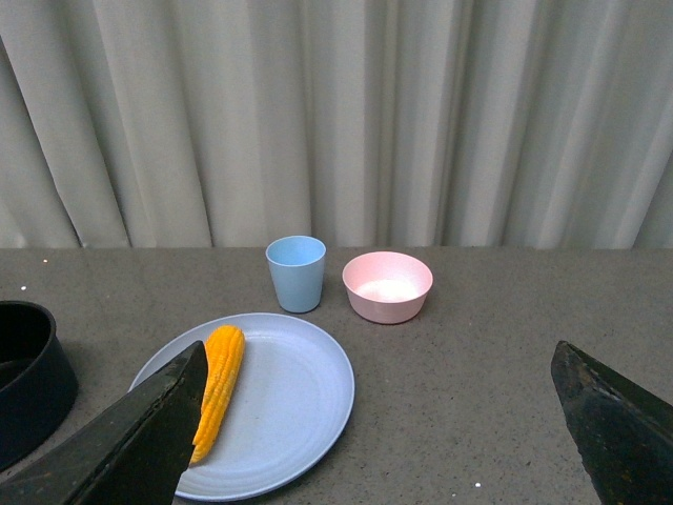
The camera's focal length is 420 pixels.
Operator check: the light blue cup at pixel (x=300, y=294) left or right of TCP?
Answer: Left
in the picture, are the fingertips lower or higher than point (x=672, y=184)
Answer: Lower
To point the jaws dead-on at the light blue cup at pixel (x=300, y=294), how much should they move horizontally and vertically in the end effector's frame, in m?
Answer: Left 0.056 meters, down 0.239 meters
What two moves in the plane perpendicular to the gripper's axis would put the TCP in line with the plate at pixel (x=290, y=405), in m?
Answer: Left 0.055 meters, down 0.271 meters
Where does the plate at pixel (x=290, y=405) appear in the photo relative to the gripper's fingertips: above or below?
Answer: Below
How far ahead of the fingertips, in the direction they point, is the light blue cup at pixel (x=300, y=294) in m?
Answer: 0.365 meters
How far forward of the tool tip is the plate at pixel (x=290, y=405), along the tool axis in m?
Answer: 0.215 meters
